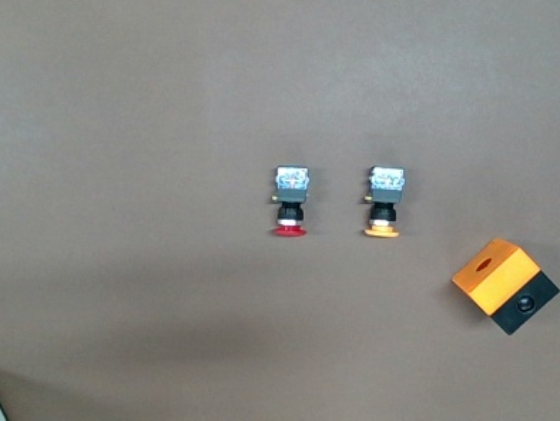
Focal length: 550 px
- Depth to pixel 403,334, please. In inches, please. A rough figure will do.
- 26 in
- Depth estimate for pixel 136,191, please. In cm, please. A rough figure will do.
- 65 cm
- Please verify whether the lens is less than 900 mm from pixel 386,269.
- yes
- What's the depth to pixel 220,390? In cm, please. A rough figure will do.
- 67 cm
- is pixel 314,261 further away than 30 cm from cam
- yes
